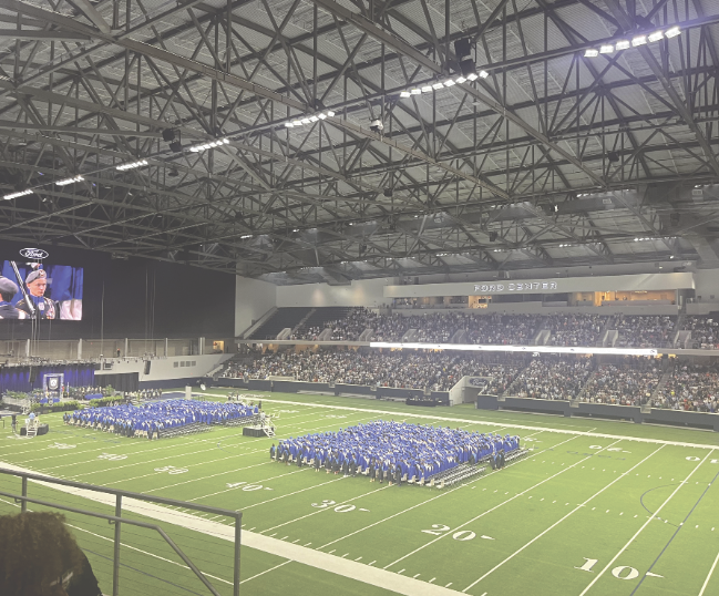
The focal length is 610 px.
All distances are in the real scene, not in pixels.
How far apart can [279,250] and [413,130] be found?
81.6 ft

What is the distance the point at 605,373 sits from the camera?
42188 mm

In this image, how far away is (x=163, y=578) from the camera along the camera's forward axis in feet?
40.3

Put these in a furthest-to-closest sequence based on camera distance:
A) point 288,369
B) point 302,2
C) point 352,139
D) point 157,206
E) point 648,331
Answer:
1. point 288,369
2. point 648,331
3. point 157,206
4. point 352,139
5. point 302,2

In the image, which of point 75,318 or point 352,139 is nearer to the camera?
point 352,139

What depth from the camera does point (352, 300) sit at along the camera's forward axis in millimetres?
61125

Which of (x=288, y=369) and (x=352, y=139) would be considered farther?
(x=288, y=369)

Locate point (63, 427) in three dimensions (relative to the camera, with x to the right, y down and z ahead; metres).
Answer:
(-16.07, 7.01, 32.91)

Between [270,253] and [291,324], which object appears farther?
[291,324]

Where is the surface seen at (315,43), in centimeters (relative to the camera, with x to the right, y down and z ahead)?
(-113, -649, 1547)

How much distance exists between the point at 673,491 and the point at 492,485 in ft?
19.2

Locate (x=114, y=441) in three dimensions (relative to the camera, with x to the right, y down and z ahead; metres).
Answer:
(-11.68, 6.85, 28.91)

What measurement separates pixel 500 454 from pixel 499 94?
13417 mm

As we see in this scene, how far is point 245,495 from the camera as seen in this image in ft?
62.1

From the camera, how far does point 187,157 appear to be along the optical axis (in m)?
30.2

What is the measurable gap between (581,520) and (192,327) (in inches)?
1801

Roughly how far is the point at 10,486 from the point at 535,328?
3884 centimetres

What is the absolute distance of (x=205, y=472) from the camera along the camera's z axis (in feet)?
72.9

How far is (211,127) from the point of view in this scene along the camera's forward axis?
64.7 feet

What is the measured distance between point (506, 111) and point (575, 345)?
30175mm

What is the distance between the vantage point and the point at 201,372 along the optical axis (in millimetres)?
58312

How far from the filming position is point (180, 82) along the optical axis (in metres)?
18.0

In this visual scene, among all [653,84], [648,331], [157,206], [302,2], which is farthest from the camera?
[648,331]
